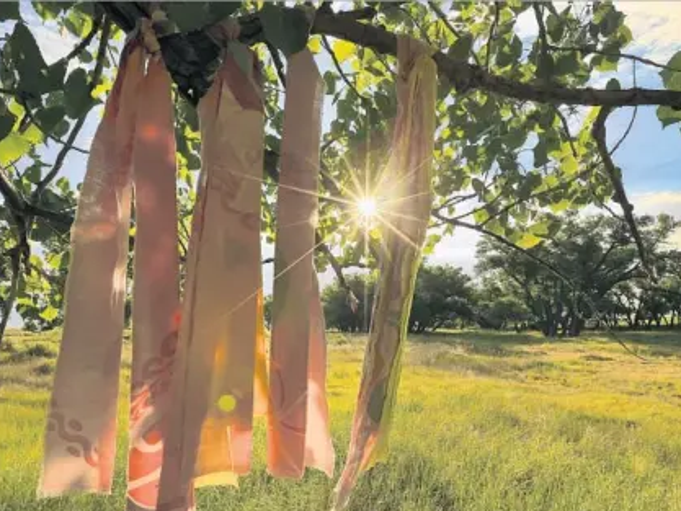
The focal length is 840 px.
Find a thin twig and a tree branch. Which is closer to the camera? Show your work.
Thin twig: pixel (551, 270), depth ≈ 184.0 cm
Tree branch: pixel (515, 87), depth ≈ 156.0 cm
Comparison: 156.0 < 184.0
Answer: tree branch
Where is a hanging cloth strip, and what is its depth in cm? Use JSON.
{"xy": [218, 304], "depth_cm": 135.0}
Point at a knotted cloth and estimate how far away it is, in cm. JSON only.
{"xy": [209, 315], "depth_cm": 134.6}
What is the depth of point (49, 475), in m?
1.38
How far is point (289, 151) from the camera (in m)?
1.43
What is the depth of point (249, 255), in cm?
137.4
